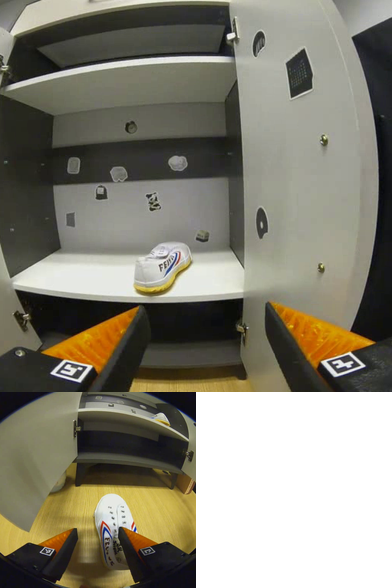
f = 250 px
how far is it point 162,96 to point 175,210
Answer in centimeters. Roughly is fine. 34 cm
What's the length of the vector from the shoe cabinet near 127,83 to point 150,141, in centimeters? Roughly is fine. 20 cm
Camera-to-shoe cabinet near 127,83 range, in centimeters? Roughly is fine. 45 cm
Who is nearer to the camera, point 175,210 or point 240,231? Point 240,231
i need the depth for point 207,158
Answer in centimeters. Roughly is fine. 64 cm
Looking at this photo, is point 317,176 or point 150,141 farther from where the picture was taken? Point 150,141
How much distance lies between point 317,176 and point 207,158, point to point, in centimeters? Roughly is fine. 49 cm
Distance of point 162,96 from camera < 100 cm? Yes
